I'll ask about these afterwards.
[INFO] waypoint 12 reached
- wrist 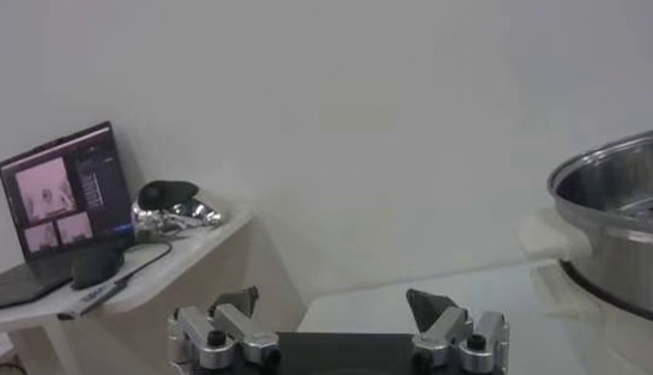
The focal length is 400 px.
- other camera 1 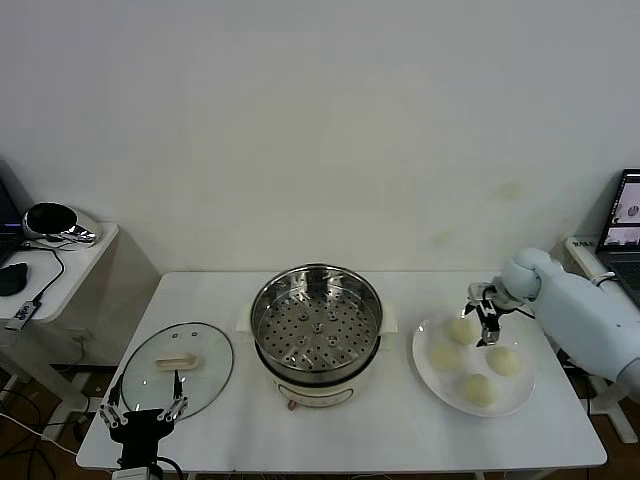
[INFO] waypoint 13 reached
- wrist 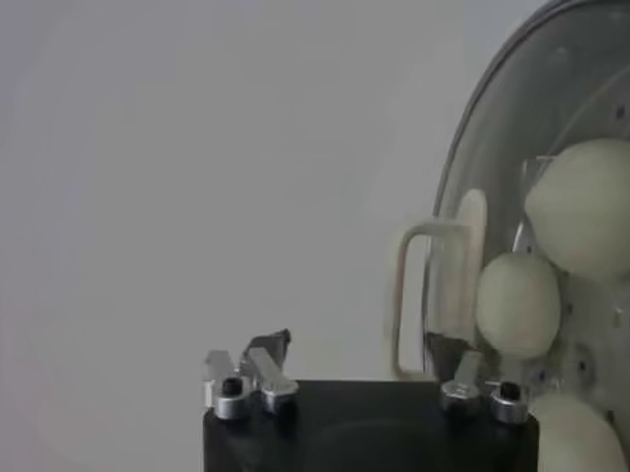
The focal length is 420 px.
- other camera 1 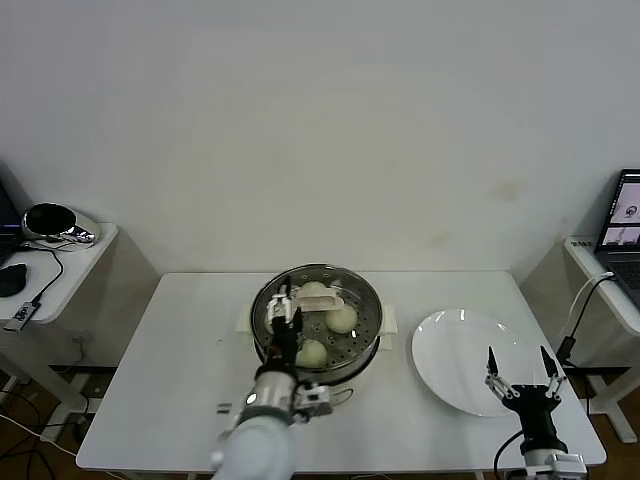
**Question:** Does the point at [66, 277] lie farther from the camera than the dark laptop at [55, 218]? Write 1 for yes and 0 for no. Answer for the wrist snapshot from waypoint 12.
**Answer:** 0

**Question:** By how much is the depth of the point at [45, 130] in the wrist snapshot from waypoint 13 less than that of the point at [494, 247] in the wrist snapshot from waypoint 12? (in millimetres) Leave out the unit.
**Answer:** 139

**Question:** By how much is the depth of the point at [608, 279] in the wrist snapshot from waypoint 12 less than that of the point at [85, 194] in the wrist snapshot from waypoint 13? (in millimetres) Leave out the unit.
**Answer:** 274

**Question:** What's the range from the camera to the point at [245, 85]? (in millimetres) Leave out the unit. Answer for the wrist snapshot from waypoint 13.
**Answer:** 536

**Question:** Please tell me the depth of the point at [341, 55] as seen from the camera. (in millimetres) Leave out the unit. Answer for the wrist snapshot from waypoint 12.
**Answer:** 695

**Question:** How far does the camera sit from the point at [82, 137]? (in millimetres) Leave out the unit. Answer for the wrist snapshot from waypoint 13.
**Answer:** 553

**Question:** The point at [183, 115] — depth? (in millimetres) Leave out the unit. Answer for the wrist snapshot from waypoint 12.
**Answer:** 800

